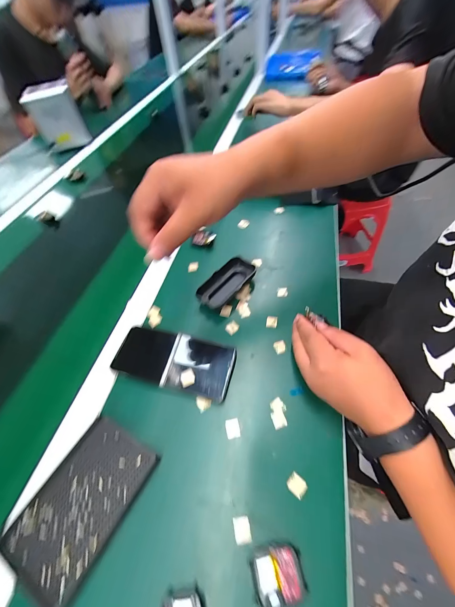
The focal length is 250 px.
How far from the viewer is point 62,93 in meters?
0.723

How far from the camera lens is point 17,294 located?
3.755 ft

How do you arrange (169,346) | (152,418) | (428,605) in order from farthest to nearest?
(428,605)
(169,346)
(152,418)

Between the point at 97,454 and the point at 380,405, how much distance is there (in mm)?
305

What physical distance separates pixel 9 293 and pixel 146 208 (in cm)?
128.6

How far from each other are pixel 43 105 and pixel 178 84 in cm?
78.1

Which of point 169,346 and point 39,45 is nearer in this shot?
point 169,346

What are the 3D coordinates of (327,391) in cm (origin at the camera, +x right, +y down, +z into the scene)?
(10.7, 9.5, 26.4)

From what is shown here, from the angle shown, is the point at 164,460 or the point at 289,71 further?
the point at 289,71

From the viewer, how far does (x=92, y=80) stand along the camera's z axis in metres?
0.996

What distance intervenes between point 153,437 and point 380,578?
36.00 inches

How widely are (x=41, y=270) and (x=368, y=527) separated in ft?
5.310

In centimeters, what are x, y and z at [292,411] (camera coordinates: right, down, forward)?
(8.1, 13.4, 30.7)

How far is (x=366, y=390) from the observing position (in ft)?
0.818

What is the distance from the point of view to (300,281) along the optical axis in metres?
0.587

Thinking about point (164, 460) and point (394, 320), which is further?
point (394, 320)

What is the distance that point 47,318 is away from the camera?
122.9 centimetres

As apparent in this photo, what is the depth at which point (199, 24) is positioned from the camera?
189.8 centimetres

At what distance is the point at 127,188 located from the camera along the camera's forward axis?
1413 millimetres

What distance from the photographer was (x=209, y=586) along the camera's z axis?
22.4cm

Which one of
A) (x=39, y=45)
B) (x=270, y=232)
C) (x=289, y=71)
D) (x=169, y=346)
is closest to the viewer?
(x=169, y=346)

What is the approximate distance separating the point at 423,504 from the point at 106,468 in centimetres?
33.1

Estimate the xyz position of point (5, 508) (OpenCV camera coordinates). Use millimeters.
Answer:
(-503, 463, 558)
